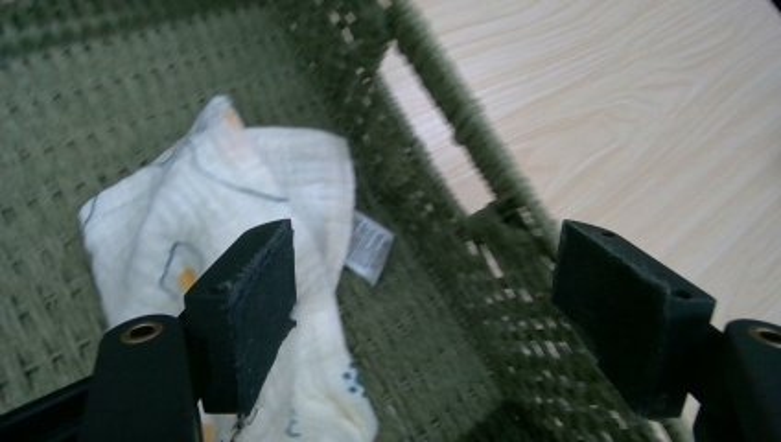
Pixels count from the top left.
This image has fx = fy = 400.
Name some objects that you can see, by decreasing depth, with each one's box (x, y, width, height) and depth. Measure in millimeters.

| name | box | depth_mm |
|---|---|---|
| green woven basket | [0, 0, 654, 440] | 237 |
| white printed cloth | [79, 96, 299, 346] | 164 |

